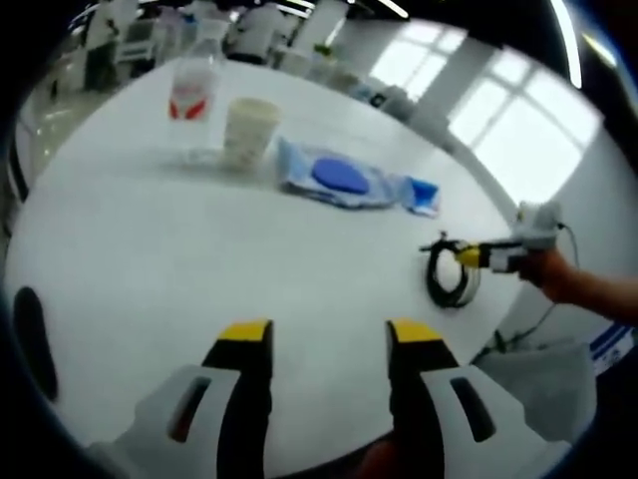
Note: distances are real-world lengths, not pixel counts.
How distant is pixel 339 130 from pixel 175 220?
0.450 meters

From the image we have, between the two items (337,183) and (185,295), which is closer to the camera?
(185,295)

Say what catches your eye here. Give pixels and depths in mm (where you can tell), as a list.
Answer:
- cup [249,130]: 201 mm
- table [149,258]: 131 mm
- pouch [424,192]: 424 mm
- bottle [194,92]: 143 mm
- disc packet [339,179]: 314 mm
- cable [451,277]

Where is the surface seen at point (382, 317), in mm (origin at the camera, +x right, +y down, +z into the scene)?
(58, 88, 209)

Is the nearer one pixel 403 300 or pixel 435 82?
pixel 403 300

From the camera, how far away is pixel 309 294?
0.619 ft

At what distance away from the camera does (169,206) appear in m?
0.168

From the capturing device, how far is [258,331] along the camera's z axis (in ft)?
0.302

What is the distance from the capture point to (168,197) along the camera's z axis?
0.566ft

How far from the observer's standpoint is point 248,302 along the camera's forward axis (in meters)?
0.157

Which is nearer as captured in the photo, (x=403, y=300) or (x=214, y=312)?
(x=214, y=312)

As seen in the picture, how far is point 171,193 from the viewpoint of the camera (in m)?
0.177

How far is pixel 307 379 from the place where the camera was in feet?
0.453

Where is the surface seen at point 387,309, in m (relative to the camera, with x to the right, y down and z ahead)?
(0.066, 0.083, 0.219)

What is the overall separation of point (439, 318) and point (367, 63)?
4879 mm

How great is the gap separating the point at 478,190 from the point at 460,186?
24.02 inches

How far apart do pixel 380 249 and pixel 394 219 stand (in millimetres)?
92

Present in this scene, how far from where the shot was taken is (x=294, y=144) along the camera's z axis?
32.0cm
